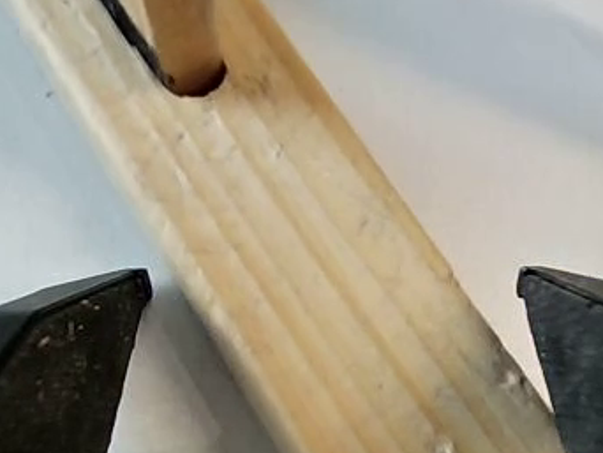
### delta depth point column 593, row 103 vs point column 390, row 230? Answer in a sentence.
With point column 390, row 230 set to zero depth, point column 593, row 103 sits at 0.043 meters.

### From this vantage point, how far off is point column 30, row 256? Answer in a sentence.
The photo places point column 30, row 256 at a depth of 0.095 meters.

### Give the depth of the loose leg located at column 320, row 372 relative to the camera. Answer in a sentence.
Seen from the camera, the loose leg located at column 320, row 372 lies at a depth of 0.082 meters.

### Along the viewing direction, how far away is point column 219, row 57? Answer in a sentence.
Relative to the camera, point column 219, row 57 sits at a depth of 0.094 meters.

